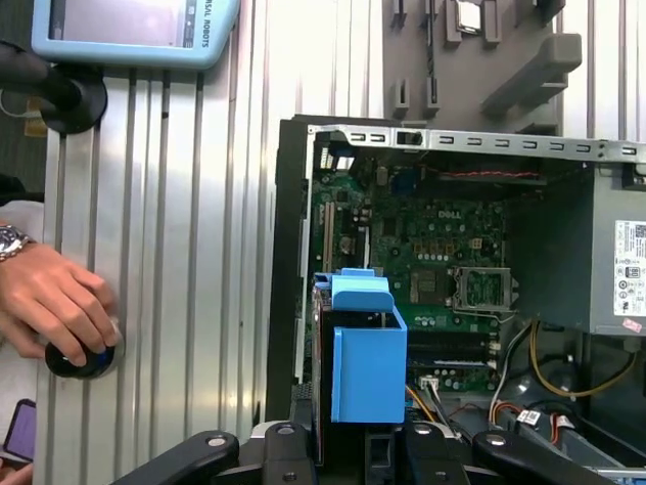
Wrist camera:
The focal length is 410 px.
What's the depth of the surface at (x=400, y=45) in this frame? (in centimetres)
Roughly 48.8 cm from the viewpoint.
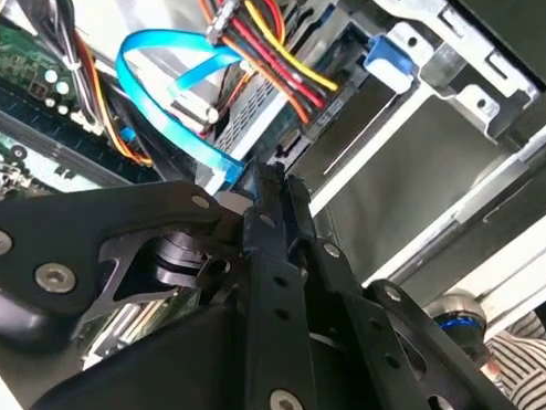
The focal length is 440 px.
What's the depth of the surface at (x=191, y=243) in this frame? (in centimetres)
Roughly 10.5 cm from the viewpoint.
